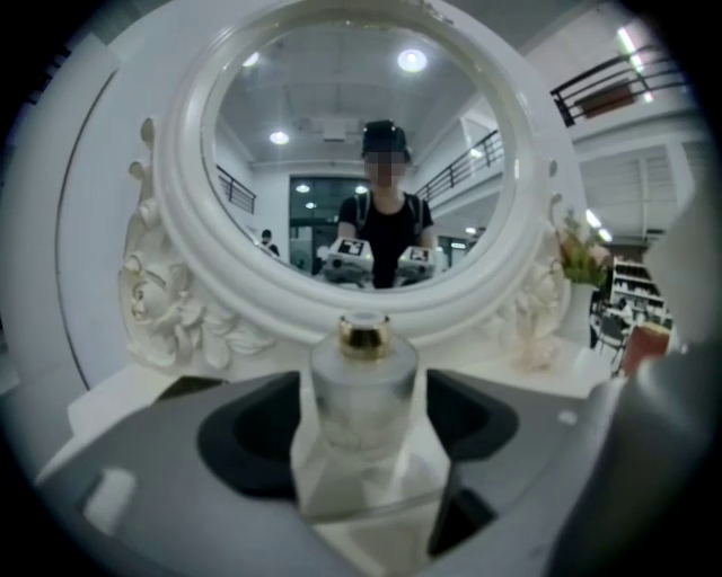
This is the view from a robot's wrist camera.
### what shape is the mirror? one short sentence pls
The mirror is round.

### What is the depth value of pixel column 333, row 420 (centimetres)? Number only.
8.4

### Please report the distance between the lens and the spot near column 363, row 394. (Unit: centimetres) Number only.
7.4

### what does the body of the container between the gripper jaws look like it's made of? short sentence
It looks like frosted or translucent glass.

### pixel column 419, row 140 vs pixel column 304, row 408, which is further away
pixel column 419, row 140

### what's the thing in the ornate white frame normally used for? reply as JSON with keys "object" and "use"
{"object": "mirror", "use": "looking at your own reflection"}

